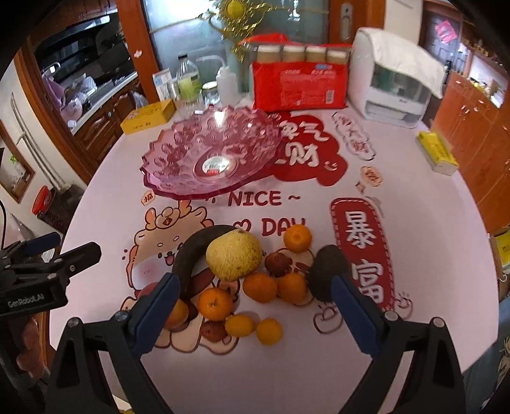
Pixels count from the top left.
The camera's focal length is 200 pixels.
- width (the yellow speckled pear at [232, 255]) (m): 0.07
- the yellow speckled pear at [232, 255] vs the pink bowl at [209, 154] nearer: yellow speckled pear
